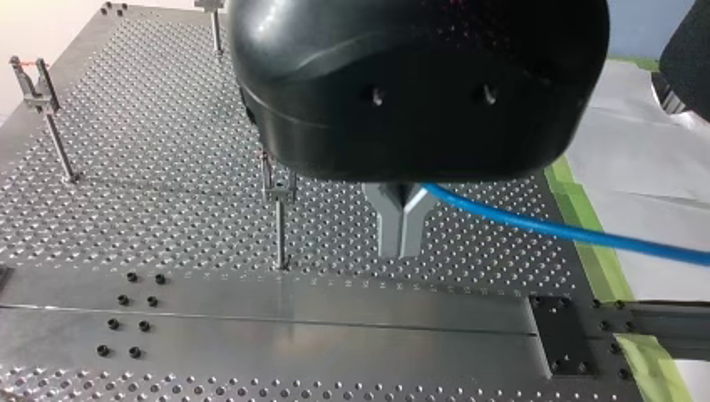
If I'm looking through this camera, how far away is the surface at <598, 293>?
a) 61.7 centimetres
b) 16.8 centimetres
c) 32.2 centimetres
a) 61.7 centimetres
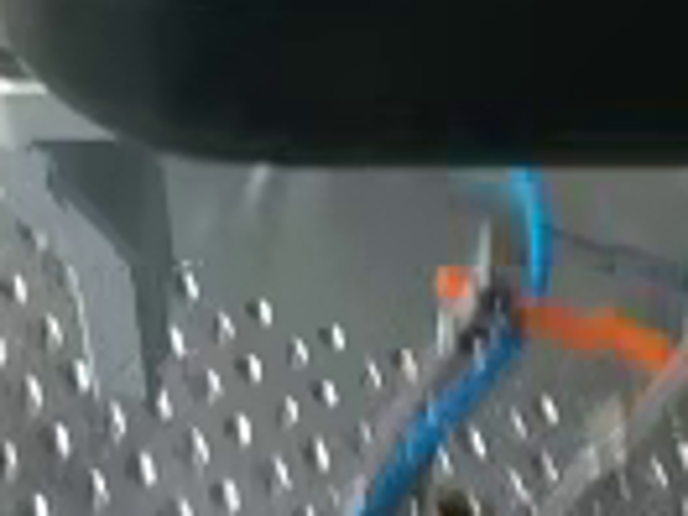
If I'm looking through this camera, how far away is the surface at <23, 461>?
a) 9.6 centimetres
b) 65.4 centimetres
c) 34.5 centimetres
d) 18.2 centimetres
c) 34.5 centimetres
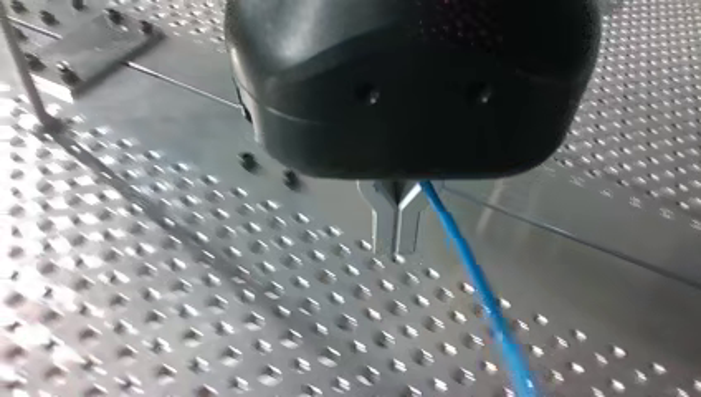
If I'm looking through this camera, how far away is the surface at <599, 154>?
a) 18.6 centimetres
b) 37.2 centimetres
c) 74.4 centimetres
b) 37.2 centimetres
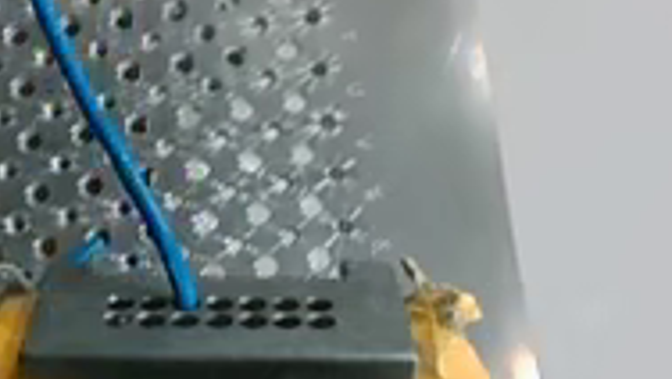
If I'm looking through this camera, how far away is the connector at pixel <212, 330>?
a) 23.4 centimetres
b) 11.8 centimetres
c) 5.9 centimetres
b) 11.8 centimetres
